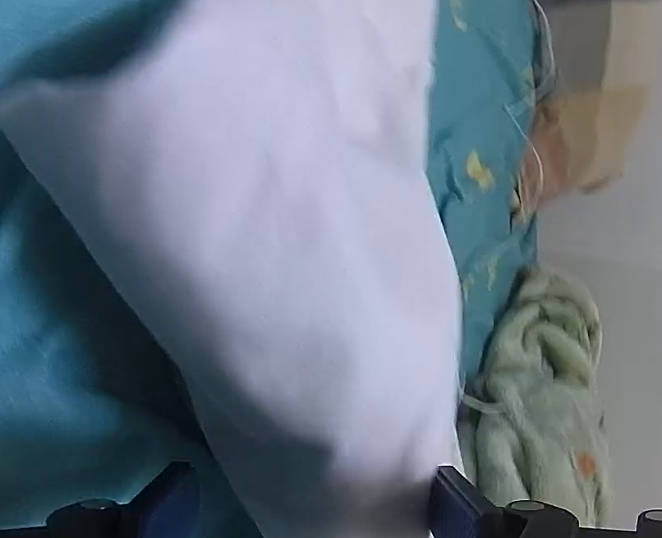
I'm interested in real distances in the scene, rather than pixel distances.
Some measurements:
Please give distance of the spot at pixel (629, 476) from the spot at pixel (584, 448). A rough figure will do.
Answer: Straight-line distance, the spot at pixel (629, 476) to the spot at pixel (584, 448): 16 inches.
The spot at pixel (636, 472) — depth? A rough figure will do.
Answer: The spot at pixel (636, 472) is at a depth of 40 inches.
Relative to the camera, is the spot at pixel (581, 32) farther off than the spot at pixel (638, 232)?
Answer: Nope.
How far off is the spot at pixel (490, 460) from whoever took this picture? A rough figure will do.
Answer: Measured from the camera, the spot at pixel (490, 460) is 25 inches away.
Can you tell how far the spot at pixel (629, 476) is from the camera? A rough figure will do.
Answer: Along the camera's viewing axis, the spot at pixel (629, 476) is 40 inches out.
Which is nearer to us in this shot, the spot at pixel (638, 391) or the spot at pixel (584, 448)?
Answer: Checking the spot at pixel (638, 391) against the spot at pixel (584, 448), the one with less depth is the spot at pixel (584, 448).
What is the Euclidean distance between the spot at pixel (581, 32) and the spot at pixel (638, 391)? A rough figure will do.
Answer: Going straight from the spot at pixel (581, 32) to the spot at pixel (638, 391) covers 29 inches.
